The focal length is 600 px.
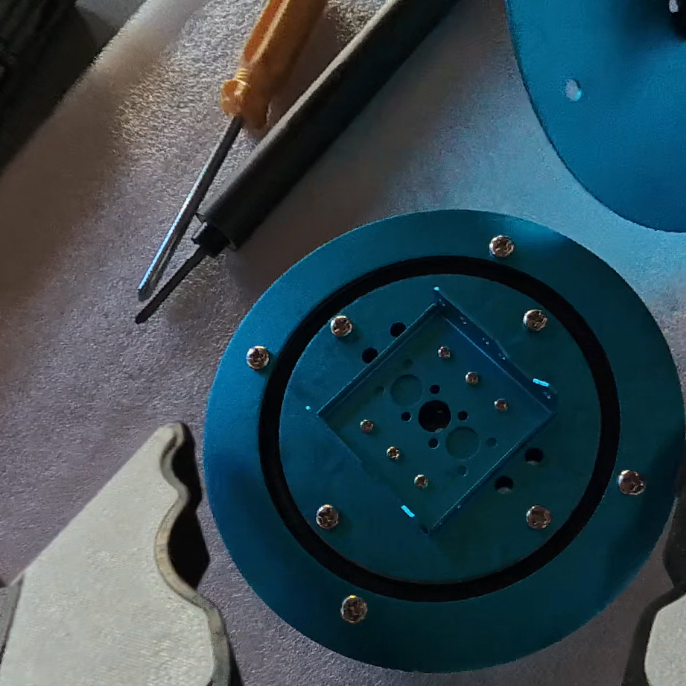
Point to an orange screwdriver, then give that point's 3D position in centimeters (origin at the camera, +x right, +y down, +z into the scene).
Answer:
(271,51), at (-2.0, -9.6, 24.2)

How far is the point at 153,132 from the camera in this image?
25.9 centimetres

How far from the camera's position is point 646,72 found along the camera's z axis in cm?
14.9

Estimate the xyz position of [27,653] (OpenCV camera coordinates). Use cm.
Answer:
(-3.9, 4.0, 7.6)

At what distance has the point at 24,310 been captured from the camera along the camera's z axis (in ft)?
0.782

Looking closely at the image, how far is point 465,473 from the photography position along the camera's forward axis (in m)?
0.137

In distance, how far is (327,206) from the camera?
0.226 metres

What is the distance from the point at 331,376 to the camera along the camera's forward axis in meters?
0.157

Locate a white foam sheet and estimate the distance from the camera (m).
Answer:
(36,369), 0.226 m

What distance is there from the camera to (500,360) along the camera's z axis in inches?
5.64

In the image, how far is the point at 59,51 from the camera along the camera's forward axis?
0.968 feet

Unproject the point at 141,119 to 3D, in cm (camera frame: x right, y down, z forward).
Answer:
(-7.0, -7.7, 26.4)
